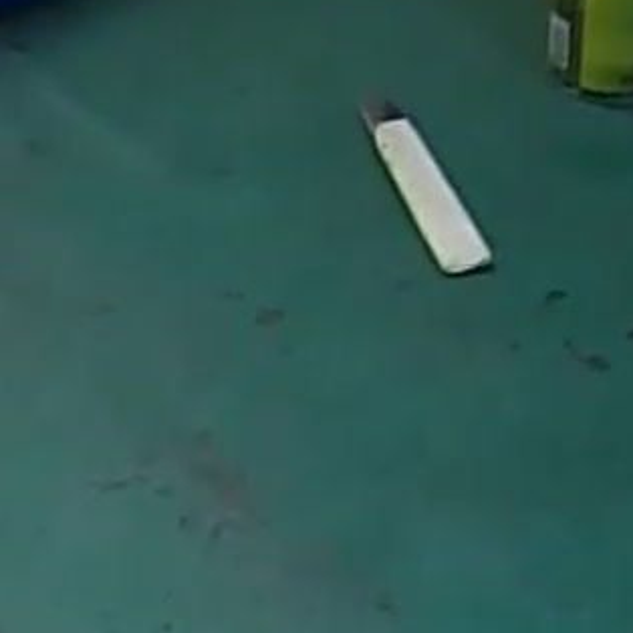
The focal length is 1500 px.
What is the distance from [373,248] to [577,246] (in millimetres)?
84

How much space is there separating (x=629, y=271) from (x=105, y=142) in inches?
10.20

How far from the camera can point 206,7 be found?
836mm

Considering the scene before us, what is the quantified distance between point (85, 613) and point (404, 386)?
0.483 ft

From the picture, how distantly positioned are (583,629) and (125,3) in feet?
1.63

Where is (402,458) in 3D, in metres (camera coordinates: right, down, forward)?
(0.030, 0.050, 0.524)

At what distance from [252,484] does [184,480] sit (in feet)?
0.08

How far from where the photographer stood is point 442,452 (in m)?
0.53

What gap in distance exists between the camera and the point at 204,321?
596 millimetres

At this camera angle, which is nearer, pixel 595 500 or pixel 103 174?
pixel 595 500

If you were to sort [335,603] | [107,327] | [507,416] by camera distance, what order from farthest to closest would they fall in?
[107,327] > [507,416] > [335,603]

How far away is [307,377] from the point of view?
56.5cm

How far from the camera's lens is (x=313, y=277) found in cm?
61.2

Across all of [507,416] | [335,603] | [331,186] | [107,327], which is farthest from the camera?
[331,186]

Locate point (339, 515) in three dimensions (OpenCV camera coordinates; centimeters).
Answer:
(0.8, 6.8, 50.7)

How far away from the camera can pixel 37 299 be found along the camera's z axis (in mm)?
617

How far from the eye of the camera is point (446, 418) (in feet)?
1.77

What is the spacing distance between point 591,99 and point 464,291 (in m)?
0.15

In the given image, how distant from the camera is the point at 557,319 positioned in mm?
582

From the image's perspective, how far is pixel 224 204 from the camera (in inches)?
26.10

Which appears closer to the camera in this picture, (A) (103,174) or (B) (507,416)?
(B) (507,416)

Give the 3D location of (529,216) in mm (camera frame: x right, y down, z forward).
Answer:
(91, -43, 640)

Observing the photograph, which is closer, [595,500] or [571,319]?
[595,500]
